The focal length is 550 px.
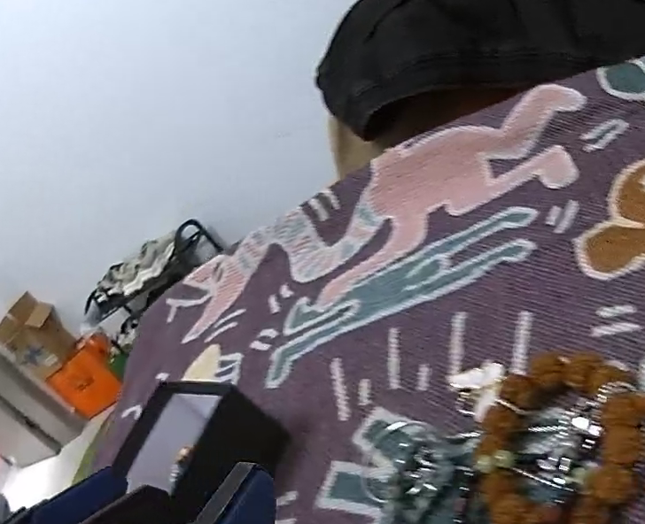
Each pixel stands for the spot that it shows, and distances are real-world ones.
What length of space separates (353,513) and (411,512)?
41 millimetres

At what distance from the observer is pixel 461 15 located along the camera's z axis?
1.991 feet

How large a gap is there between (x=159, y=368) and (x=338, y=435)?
308 mm

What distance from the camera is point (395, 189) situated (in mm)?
487

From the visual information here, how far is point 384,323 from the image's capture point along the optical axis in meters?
0.38

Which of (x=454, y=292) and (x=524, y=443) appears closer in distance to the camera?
(x=524, y=443)

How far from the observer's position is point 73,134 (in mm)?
1908

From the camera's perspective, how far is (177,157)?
1.92 m

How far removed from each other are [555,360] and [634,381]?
4.0cm

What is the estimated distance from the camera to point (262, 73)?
171.1cm

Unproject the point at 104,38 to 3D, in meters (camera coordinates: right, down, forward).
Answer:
(-0.797, -0.770, 1.686)

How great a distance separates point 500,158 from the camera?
0.44 m

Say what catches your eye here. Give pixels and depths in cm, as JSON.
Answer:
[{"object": "black box", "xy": [212, 422], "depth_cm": 31.1}]

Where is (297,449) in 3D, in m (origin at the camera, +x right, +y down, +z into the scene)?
(-0.020, 0.118, 0.336)

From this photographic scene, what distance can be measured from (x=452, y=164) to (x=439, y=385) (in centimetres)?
22.8

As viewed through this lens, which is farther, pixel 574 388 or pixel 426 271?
pixel 426 271

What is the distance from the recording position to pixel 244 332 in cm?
50.1

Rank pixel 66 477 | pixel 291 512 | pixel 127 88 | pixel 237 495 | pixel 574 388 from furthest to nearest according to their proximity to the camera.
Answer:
pixel 66 477
pixel 127 88
pixel 291 512
pixel 574 388
pixel 237 495
